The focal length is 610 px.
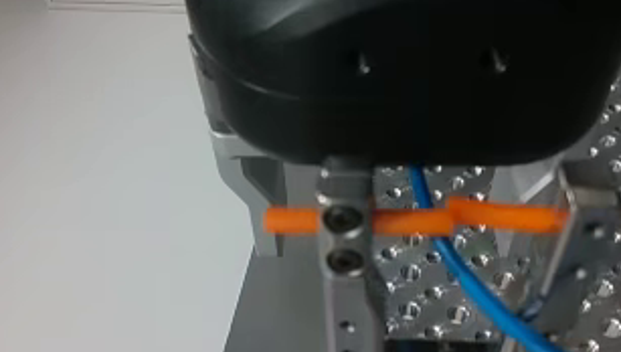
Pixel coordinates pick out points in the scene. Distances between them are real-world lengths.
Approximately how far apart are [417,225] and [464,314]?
0.193 metres

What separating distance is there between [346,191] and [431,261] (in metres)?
0.216

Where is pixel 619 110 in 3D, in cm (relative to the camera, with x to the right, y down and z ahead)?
(17.5, -3.7, 34.2)

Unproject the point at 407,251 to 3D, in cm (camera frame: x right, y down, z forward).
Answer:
(4.3, 3.4, 27.1)

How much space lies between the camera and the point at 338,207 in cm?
6.5

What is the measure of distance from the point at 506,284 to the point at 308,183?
110 millimetres

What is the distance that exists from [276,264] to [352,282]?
0.202 metres

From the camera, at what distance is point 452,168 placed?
1.020 ft

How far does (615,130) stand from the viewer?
0.328m

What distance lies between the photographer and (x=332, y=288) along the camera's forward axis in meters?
0.073

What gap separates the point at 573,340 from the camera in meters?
0.233

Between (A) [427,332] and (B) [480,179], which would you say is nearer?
(A) [427,332]

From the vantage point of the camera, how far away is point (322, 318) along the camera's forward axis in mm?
249

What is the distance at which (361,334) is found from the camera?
8.0 cm

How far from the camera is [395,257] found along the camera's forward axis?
269 mm

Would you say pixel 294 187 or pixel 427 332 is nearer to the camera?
pixel 427 332
